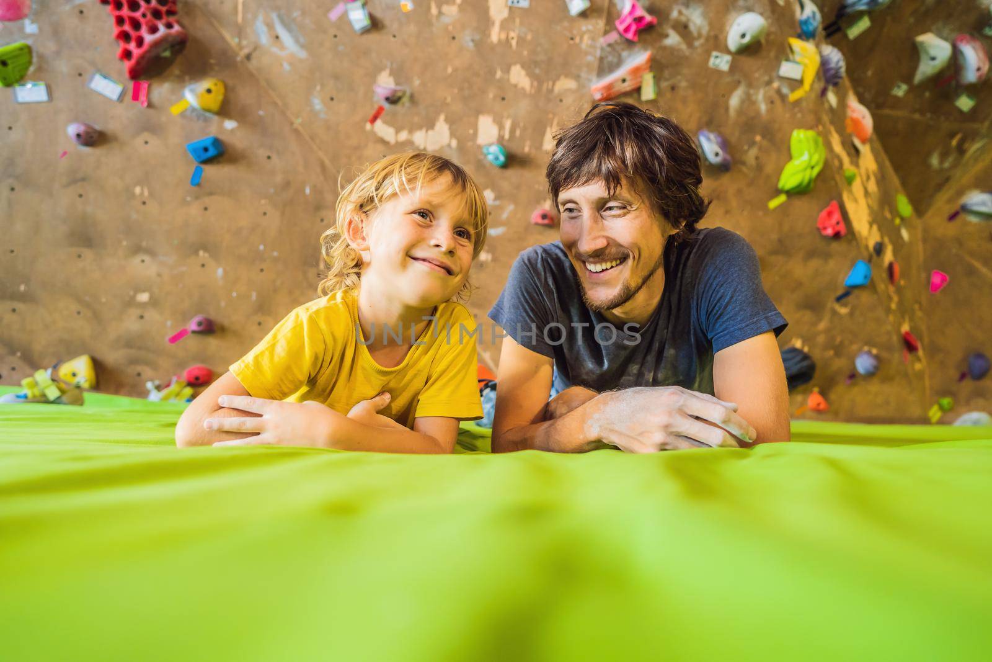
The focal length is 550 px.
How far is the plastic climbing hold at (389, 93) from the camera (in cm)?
217.2
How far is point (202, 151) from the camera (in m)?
2.13
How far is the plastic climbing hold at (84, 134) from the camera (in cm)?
210.7
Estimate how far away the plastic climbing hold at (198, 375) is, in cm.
215.2
